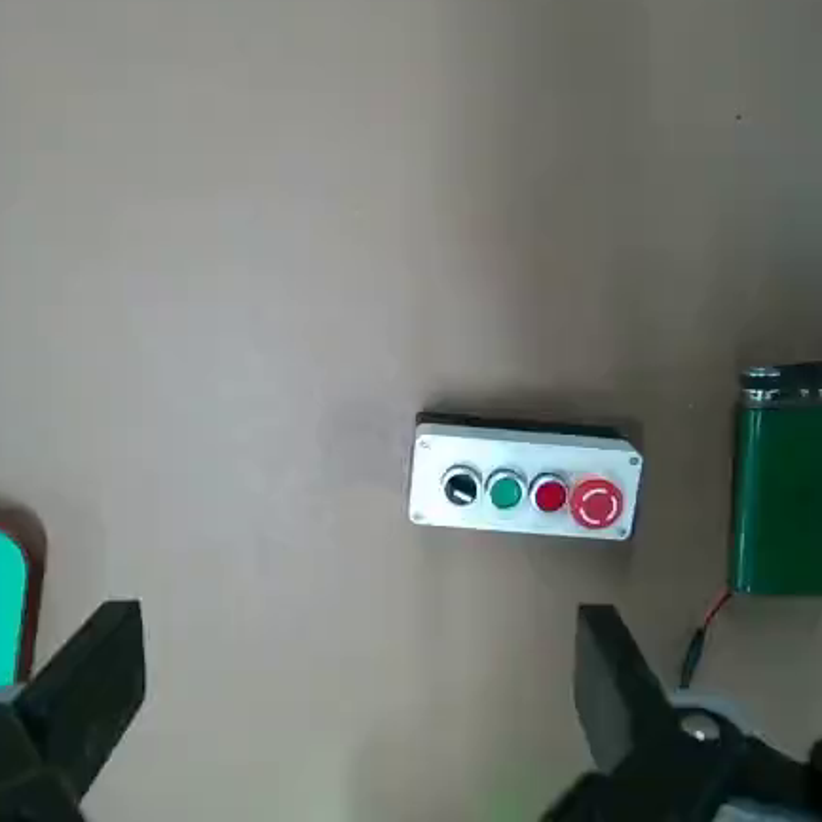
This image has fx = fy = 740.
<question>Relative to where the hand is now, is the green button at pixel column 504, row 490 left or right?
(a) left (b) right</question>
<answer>(b) right</answer>
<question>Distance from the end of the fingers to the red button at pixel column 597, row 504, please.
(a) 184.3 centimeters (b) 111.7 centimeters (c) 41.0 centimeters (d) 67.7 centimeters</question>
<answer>(c) 41.0 centimeters</answer>
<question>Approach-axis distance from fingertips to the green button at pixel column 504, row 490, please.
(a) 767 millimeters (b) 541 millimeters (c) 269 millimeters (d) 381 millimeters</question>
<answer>(d) 381 millimeters</answer>
